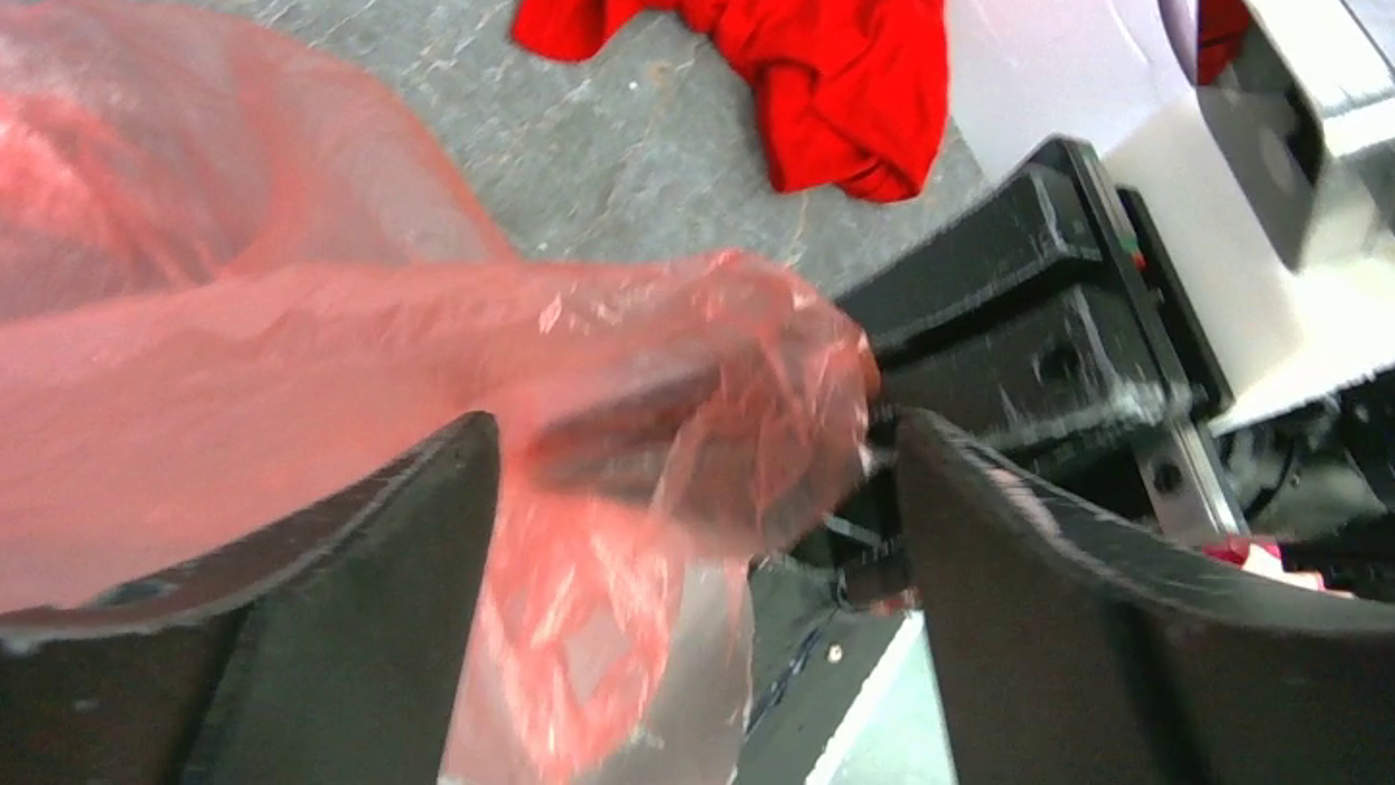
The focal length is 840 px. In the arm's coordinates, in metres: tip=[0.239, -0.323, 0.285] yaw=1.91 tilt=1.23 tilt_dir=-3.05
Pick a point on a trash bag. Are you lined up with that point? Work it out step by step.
Trash bag: pixel (132, 332)
Where the gripper would land if lowered vertically: (344, 504)
Offset right in the image ≈ -0.087 m
Offset up in the image ≈ 0.054 m
Image right, in the arm's axes = (cos(yaw), sin(yaw)) = (cos(1.91), sin(1.91)) = (-0.333, 0.943)
Image up, in the arm's axes = (-sin(yaw), cos(yaw)) = (-0.943, -0.333)
Move = offset right × image right + offset up × image up = -0.087 × (-0.333, 0.943) + 0.054 × (-0.943, -0.333) = (-0.022, -0.100) m
Goal = tip + move = (0.239, -0.323) + (-0.022, -0.100) = (0.217, -0.423) m
Length of the move = √((-0.022)² + (-0.100)²) = 0.102 m
Lined up (within 0.02 m)? 0.102 ≥ 0.02, so no
